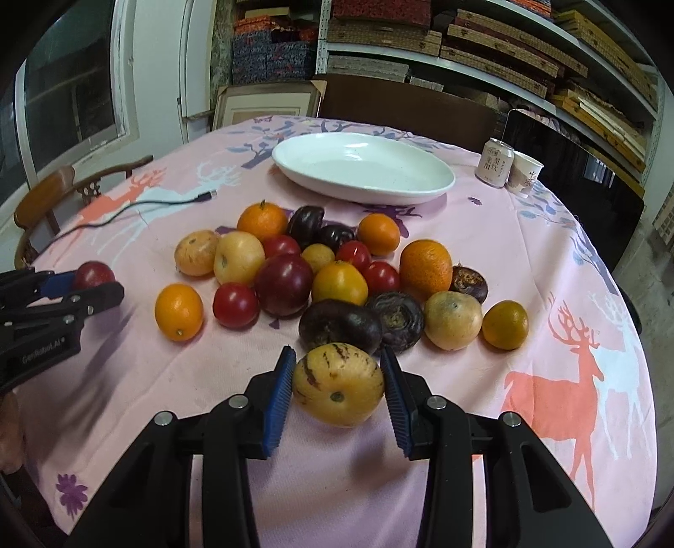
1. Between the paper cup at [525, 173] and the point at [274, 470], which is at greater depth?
paper cup at [525, 173]
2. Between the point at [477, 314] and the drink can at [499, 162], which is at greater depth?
drink can at [499, 162]
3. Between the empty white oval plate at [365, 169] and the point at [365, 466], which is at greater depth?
empty white oval plate at [365, 169]
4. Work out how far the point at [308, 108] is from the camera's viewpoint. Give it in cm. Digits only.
103.3
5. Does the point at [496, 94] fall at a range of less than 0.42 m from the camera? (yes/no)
No
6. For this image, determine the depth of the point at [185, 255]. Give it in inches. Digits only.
6.9
